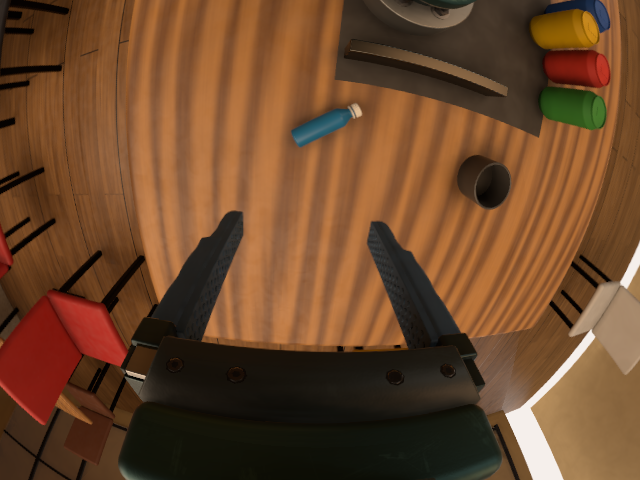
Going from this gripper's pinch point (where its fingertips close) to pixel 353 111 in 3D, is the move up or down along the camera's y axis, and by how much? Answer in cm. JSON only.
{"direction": "up", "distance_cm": 14.9}

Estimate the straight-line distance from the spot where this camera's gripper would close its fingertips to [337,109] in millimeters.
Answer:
198

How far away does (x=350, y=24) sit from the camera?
0.836ft

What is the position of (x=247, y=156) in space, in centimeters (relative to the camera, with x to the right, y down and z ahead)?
(-9.7, -11.2, 33.4)

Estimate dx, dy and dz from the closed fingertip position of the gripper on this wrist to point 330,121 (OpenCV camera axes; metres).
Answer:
(0.021, -0.134, 0.127)

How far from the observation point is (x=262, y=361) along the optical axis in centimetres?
5.7

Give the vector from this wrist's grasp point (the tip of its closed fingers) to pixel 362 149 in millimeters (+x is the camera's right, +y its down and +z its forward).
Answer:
(66, -113, 170)

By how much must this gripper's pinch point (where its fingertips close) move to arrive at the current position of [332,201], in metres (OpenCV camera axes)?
(0.026, -0.047, 0.204)

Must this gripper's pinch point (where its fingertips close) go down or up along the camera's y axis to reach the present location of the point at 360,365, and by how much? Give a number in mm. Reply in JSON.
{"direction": "down", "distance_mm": 38}

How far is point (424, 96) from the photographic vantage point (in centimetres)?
30.3

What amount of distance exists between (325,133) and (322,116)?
2.2cm

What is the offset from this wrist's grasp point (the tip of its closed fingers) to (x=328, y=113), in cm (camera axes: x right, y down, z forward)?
(1.9, -14.5, 12.7)

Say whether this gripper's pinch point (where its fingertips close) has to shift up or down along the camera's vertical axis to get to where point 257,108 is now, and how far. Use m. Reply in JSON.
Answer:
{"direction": "up", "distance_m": 0.161}

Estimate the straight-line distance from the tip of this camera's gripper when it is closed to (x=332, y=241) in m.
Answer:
0.24

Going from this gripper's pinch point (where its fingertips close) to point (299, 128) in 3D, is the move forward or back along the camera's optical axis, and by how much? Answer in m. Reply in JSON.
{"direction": "forward", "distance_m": 0.133}

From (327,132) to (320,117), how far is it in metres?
0.02

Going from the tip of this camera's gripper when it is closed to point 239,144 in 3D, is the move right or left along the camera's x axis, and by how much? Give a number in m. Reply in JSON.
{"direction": "left", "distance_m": 0.099}

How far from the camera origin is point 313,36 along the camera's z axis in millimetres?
262

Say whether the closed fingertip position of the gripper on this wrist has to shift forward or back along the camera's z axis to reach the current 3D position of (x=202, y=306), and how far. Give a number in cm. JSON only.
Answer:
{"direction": "back", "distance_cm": 7.7}

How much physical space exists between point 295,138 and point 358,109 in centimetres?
8.5
